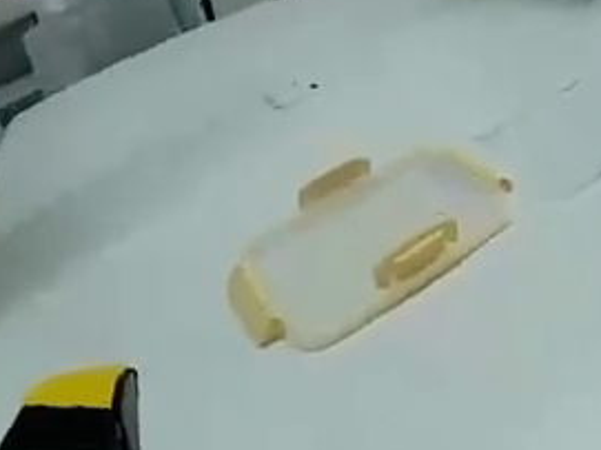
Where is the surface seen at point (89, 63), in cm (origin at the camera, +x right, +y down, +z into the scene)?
(-63.0, -43.1, 120.5)

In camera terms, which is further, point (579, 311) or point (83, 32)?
point (83, 32)

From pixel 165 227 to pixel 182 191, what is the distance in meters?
0.051

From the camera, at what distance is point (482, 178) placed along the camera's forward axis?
0.326m

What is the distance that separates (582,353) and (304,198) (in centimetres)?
21.0

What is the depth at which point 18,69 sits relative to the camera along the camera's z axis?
70.34 inches

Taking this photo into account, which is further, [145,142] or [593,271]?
[145,142]

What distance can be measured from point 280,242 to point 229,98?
1.063 feet

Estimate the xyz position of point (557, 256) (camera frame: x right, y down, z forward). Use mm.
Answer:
(157, 23, 260)

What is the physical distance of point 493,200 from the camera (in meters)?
0.312

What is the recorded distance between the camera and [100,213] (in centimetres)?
46.0

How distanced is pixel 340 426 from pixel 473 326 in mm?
91

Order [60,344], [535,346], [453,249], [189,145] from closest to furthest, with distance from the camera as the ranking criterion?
[535,346] < [453,249] < [60,344] < [189,145]

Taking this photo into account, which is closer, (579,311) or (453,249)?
(579,311)

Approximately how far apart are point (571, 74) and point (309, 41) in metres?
0.421

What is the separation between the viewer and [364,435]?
0.218m

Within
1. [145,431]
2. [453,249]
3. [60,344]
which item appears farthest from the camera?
[60,344]

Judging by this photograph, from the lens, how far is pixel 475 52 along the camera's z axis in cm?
51.8

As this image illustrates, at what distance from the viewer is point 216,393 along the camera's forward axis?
0.263 metres

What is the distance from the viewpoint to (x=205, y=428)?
0.245m

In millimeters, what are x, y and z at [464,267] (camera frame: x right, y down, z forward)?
(100, 28, 279)

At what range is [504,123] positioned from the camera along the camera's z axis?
0.386m

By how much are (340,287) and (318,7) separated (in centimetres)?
74.8
